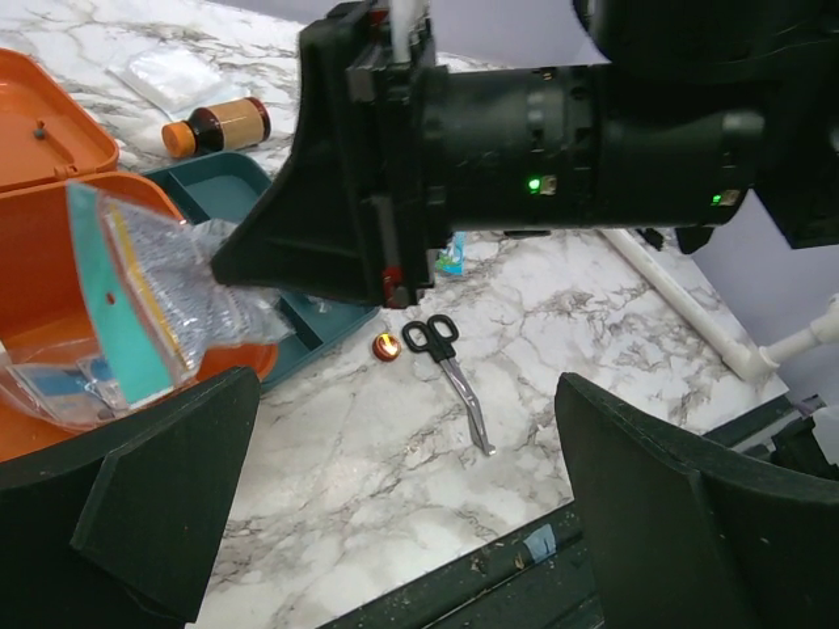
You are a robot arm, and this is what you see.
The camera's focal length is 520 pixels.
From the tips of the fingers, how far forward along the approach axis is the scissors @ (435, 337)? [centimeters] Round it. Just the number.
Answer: 23
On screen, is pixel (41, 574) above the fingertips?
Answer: no
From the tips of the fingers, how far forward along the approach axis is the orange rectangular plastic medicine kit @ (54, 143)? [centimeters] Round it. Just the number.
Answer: 22
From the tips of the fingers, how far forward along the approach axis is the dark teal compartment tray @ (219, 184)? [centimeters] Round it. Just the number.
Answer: 34
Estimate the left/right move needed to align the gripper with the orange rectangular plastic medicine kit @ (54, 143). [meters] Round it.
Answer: left by 0.24
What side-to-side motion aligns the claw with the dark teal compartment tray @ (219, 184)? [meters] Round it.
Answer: left by 0.19
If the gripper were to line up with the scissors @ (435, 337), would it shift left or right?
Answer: right
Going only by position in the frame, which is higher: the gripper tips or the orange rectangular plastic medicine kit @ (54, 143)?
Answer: the orange rectangular plastic medicine kit @ (54, 143)
